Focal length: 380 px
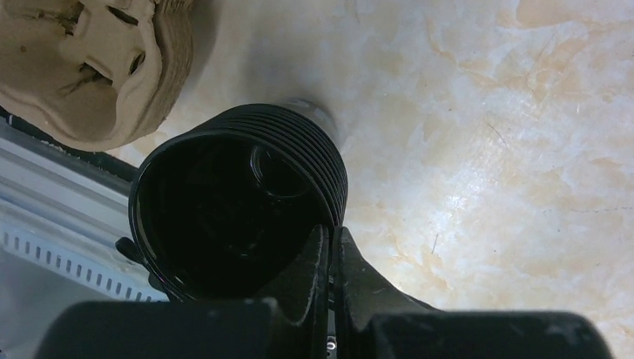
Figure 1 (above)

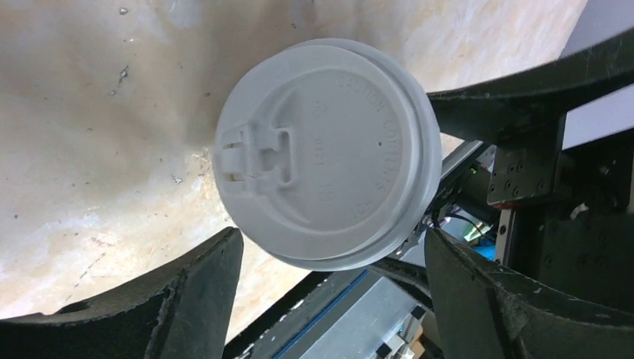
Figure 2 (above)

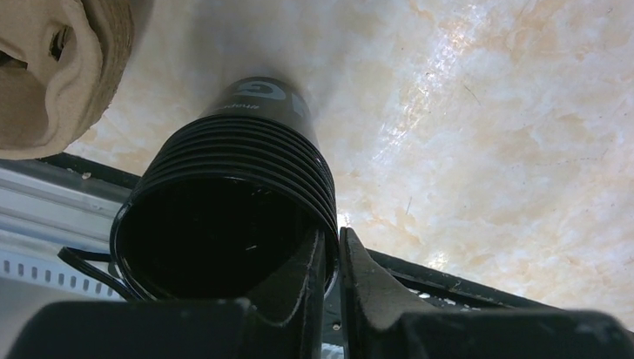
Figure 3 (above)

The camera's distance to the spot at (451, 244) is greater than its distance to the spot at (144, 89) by 9.2 centimeters.
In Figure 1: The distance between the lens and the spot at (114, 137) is 22.3 centimeters.
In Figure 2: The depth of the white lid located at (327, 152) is 13.6 centimeters.
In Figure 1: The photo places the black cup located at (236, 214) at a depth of 20.8 centimeters.
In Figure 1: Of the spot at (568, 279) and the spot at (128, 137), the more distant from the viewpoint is the spot at (568, 279).
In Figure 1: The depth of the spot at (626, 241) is 28.3 centimeters.
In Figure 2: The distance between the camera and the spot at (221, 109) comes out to 16.2 centimeters.
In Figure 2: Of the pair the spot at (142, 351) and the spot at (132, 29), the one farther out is the spot at (132, 29).
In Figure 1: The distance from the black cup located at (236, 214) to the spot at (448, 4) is 18.5 centimeters.
